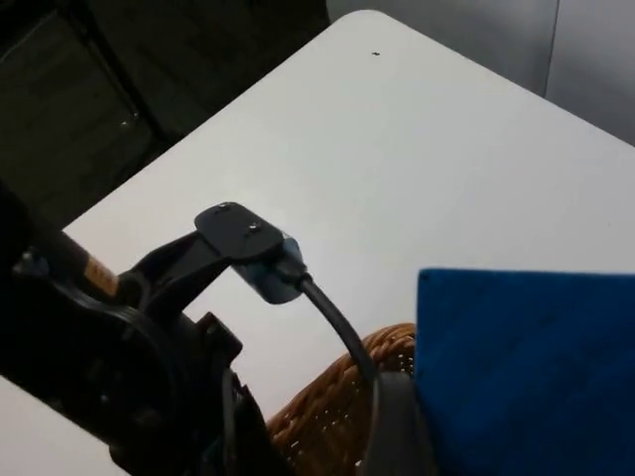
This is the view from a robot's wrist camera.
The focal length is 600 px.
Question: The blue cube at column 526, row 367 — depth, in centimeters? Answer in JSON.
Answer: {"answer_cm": 10.7}

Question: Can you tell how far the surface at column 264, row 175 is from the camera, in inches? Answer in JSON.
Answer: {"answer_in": 24.9}

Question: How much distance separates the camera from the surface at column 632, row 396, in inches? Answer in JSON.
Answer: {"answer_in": 4.0}

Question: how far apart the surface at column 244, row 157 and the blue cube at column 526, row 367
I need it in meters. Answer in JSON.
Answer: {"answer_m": 0.571}

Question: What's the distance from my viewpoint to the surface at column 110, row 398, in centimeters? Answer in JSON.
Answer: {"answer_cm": 22.9}

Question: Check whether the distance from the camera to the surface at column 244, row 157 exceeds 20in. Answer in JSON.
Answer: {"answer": true}

